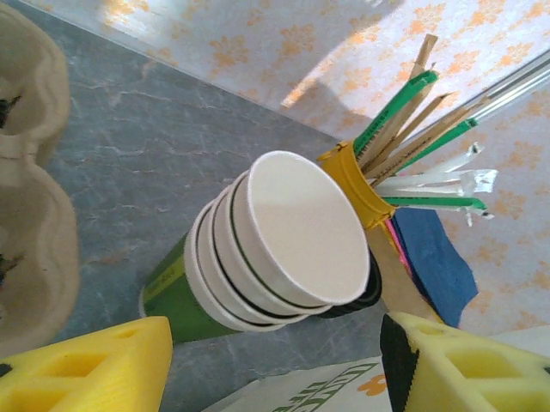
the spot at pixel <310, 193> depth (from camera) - 19 centimeters
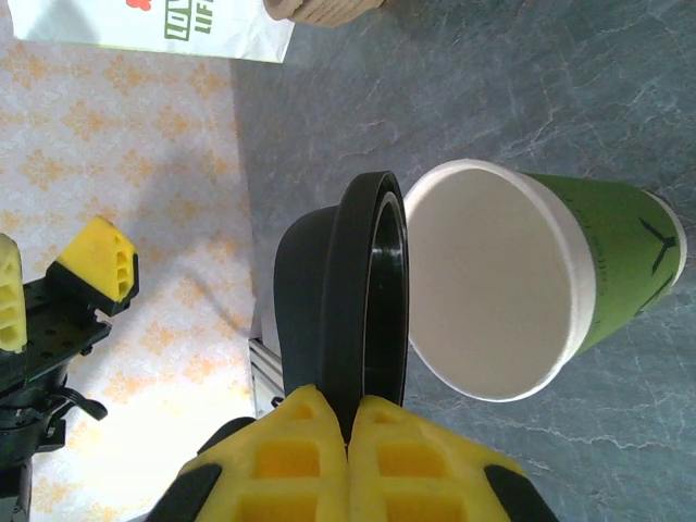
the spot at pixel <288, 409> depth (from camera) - 8 centimeters
